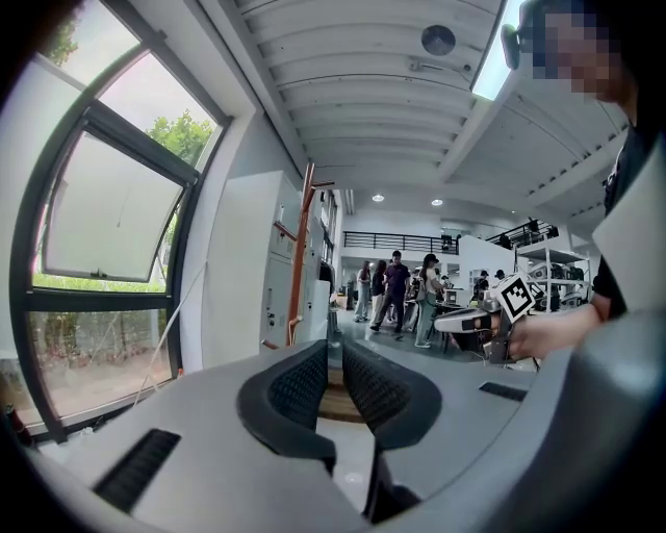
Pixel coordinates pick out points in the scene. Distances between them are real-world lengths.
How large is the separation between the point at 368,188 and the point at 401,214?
312.1 centimetres

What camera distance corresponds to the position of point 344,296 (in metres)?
5.022

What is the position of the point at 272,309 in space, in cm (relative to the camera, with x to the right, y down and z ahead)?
(-32.9, 23.7, 79.0)

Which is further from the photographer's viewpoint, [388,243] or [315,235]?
[388,243]

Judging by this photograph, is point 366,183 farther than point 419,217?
No

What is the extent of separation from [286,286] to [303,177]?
1.889 m

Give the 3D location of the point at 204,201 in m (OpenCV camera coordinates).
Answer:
(-0.889, -0.440, 0.860)

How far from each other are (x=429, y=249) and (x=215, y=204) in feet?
17.967

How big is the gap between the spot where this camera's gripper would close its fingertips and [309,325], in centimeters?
154.2

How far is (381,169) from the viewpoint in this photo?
2.017m

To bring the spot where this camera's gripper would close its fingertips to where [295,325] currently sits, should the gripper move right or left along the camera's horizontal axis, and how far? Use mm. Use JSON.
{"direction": "left", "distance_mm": 138}

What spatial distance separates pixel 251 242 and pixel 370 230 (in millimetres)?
4551

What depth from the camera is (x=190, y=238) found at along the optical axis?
84.3 centimetres

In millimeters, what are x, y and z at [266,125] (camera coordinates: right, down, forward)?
(-638, -1337, 1141)

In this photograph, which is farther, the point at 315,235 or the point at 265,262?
the point at 315,235

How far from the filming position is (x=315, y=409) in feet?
0.256

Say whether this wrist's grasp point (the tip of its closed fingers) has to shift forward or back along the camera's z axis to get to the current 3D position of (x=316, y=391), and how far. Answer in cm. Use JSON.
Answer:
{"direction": "back", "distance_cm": 2.7}

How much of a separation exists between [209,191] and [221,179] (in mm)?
117

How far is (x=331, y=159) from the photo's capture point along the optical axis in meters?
2.027

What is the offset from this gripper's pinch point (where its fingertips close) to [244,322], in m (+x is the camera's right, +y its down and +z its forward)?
(-0.455, 0.231, 0.588)

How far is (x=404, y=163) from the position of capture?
6.309 ft

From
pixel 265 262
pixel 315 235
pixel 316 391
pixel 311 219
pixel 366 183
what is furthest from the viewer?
pixel 366 183

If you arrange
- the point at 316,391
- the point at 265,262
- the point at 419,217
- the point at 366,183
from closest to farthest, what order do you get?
the point at 316,391 < the point at 265,262 < the point at 366,183 < the point at 419,217

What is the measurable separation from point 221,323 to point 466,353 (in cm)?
333.8

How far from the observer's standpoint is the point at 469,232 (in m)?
4.412

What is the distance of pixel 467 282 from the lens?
4.822 m

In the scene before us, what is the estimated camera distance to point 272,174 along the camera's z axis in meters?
0.785
